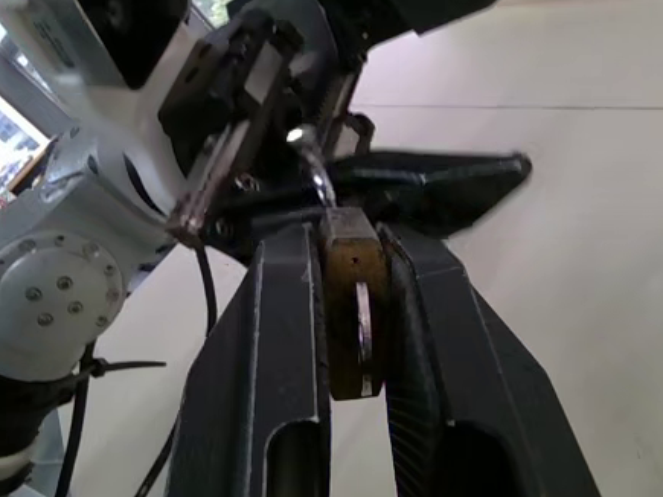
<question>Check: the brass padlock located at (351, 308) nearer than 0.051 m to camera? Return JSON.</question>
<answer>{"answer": false}</answer>
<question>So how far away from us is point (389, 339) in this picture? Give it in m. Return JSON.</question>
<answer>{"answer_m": 0.083}</answer>
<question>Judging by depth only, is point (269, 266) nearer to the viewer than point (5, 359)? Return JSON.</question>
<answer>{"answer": true}</answer>
